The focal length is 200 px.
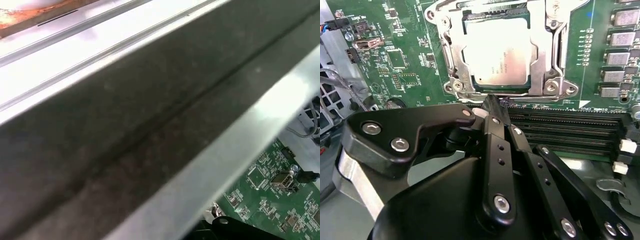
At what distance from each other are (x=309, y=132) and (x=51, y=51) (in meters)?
0.31

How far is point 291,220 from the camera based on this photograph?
0.19 metres

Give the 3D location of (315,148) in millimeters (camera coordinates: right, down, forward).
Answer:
(188, 32, 236)

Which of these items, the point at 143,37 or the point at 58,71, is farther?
the point at 143,37

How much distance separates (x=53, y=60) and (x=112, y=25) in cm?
7.3

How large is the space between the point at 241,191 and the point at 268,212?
33mm

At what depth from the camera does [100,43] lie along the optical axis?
0.682ft

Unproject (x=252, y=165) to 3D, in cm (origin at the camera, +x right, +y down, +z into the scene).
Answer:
(9.0, 4.3, 19.3)

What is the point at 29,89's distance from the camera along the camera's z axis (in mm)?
179

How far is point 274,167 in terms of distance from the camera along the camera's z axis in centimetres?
19.9

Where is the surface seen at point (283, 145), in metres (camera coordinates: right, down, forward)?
(0.132, 0.025, 0.209)

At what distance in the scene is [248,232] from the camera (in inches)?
4.55

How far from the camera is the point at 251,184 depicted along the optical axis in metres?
0.19

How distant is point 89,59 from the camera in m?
0.20

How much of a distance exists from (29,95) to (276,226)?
25.9cm

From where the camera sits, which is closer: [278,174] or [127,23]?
[278,174]

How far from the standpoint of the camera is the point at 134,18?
226 millimetres

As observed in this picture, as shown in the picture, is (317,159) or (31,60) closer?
(31,60)

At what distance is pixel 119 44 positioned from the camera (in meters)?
0.21

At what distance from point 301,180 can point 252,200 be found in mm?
61

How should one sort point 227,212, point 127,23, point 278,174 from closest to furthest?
point 227,212 → point 278,174 → point 127,23

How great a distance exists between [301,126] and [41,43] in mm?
306

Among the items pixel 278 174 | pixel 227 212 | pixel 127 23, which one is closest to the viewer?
pixel 227 212
